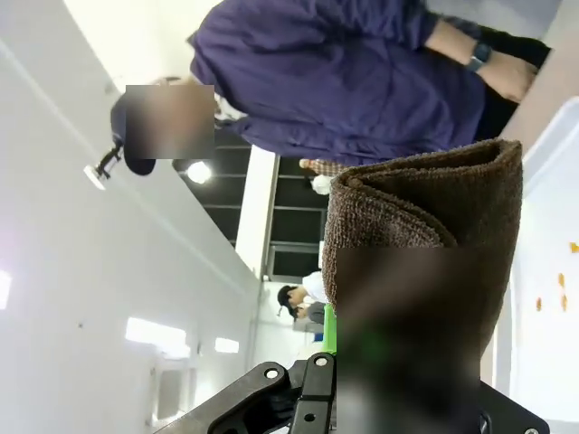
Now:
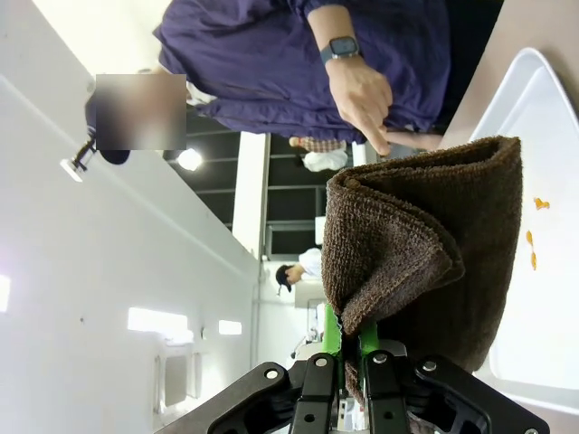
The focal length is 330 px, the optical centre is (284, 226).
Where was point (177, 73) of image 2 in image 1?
[208, 84]
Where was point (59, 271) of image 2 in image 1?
[61, 274]
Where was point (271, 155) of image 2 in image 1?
[280, 175]
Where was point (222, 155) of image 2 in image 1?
[230, 171]
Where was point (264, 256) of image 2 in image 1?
[265, 276]
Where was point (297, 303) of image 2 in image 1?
[295, 326]
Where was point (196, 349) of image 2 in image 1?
[192, 365]
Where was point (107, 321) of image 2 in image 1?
[105, 329]
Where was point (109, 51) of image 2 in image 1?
[129, 57]
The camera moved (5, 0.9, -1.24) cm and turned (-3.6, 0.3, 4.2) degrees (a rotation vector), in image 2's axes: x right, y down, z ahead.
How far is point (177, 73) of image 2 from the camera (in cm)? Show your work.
In image 1: (208, 84)
Lens distortion: too large to triangulate
Estimated depth: about 65.3 cm
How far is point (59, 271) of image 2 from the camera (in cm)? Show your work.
In image 1: (61, 274)
Lens distortion: too large to triangulate
Estimated depth: about 160.7 cm
